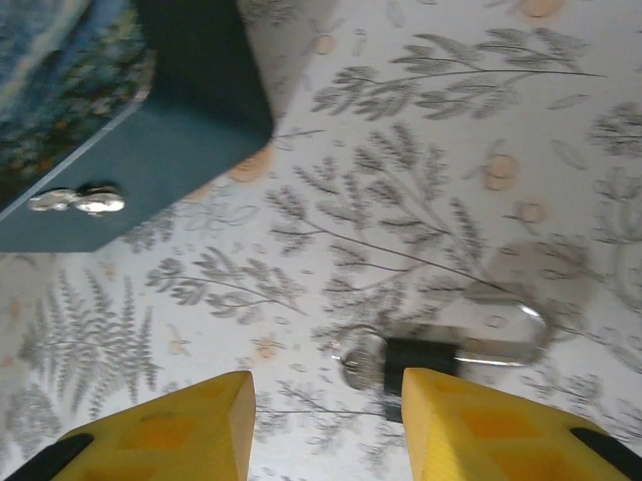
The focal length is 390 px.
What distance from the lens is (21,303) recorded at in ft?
0.99

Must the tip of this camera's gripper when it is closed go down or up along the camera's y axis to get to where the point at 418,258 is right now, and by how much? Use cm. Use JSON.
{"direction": "up", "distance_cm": 2.8}

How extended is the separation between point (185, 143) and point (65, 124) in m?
0.04

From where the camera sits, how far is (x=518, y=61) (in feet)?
0.47

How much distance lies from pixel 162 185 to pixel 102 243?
8.3 centimetres

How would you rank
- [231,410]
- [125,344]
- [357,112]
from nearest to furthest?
[231,410]
[357,112]
[125,344]

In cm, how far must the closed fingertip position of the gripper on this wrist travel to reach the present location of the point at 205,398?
3.0

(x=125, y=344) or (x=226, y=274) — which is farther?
(x=125, y=344)

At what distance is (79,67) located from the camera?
0.15 m

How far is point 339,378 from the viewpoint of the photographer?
0.567ft

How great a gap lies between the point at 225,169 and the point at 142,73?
0.250 feet

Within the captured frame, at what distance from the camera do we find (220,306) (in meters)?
0.21

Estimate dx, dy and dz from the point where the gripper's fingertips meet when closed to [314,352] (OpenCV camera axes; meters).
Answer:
(-0.006, 0.016, 0.086)

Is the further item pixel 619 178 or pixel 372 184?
pixel 372 184

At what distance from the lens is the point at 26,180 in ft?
0.53

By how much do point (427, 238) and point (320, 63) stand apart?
0.316 feet

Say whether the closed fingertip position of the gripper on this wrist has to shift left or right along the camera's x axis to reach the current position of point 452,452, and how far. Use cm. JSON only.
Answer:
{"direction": "right", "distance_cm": 1.9}

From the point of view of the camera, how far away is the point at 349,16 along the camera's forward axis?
17.6 cm

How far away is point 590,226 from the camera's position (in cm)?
13.1

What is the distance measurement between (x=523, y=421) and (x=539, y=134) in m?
0.11

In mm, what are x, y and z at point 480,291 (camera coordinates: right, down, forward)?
(59, 19, 147)

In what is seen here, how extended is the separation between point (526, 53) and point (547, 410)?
0.13 meters

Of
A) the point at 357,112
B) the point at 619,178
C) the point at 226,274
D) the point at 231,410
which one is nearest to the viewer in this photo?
the point at 231,410

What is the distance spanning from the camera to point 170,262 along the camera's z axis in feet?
0.74

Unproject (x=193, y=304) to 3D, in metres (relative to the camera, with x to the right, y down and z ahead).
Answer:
(-0.072, 0.035, 0.216)

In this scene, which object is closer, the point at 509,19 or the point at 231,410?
the point at 231,410

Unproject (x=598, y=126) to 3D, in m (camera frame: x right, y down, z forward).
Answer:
(0.093, -0.038, 0.131)
